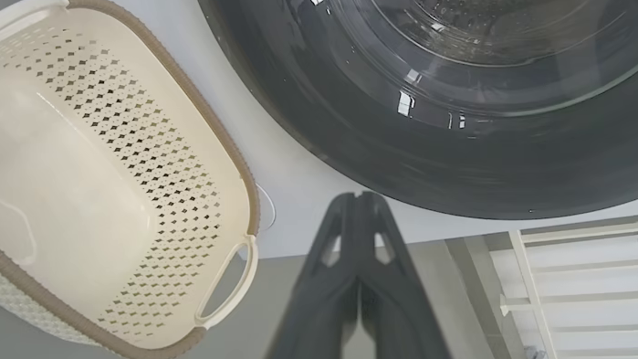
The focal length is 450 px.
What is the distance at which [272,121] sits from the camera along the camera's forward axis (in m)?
0.453

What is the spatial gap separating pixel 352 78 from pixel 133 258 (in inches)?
12.68

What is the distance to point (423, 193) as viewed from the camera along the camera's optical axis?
15.64 inches

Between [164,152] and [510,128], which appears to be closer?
[510,128]

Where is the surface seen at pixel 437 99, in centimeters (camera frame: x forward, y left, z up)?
(38.6, -10.6, 7.1)

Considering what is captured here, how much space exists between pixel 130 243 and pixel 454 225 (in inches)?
13.91

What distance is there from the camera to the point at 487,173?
0.365 m

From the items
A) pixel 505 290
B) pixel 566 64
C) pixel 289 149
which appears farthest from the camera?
pixel 505 290

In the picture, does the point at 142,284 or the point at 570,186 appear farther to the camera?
the point at 142,284

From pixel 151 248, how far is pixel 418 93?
34.4 cm

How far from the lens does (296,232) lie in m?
0.557

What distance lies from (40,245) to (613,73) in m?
0.521

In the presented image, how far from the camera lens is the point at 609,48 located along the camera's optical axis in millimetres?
304

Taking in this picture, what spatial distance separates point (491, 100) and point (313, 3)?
0.564ft

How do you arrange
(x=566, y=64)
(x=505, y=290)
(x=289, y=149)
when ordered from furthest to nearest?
(x=505, y=290), (x=289, y=149), (x=566, y=64)

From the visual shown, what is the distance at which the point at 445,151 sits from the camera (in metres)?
0.372

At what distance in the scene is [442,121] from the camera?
1.221 ft

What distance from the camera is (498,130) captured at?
0.354 metres

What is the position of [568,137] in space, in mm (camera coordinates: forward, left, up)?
(330, -196, 32)

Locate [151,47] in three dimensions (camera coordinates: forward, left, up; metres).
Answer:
(0.410, 0.151, 0.120)

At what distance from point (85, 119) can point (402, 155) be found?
32.8 cm

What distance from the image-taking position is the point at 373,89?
37.4cm
